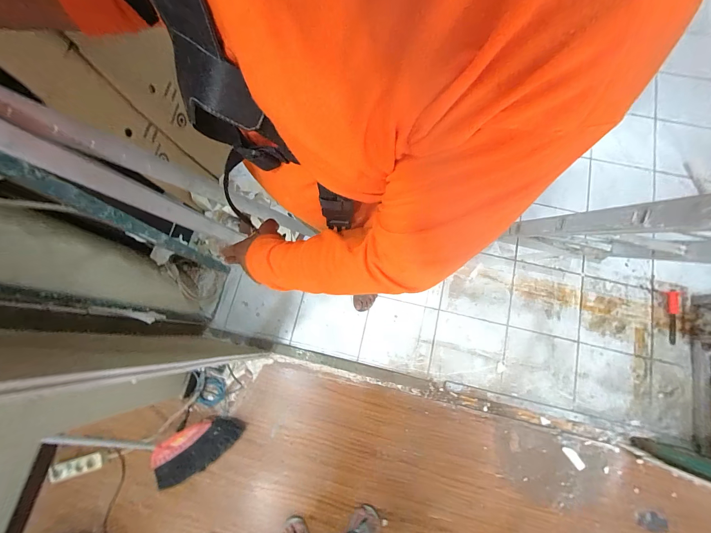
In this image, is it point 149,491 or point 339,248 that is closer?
point 339,248

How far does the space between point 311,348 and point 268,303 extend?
0.273 meters

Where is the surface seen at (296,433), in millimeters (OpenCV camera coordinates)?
(-234, 656, 1183)

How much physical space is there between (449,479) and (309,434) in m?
0.565

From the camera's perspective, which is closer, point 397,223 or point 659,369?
point 397,223

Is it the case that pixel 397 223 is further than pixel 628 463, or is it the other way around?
pixel 628 463

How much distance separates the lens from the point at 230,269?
4.371 feet

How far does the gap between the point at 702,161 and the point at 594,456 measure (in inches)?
58.55

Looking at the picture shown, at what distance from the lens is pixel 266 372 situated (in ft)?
4.113

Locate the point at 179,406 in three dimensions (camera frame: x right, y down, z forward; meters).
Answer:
(-0.704, 0.562, 1.203)

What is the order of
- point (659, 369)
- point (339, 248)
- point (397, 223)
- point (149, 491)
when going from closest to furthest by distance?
point (397, 223) < point (339, 248) < point (149, 491) < point (659, 369)

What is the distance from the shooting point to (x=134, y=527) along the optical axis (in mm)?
1062

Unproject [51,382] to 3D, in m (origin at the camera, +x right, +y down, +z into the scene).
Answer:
(-0.409, 0.155, 0.403)

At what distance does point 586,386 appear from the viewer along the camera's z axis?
1218 millimetres

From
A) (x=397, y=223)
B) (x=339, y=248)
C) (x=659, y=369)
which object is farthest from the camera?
(x=659, y=369)

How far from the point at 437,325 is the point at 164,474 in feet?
3.996

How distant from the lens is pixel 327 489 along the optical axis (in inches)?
45.59

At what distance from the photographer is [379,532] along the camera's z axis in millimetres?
1095

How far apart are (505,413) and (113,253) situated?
4.922 feet

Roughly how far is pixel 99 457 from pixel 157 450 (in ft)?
0.846

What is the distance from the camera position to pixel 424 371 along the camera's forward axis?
1246mm

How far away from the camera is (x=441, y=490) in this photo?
1142 millimetres

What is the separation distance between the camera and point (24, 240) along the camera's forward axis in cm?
62.8
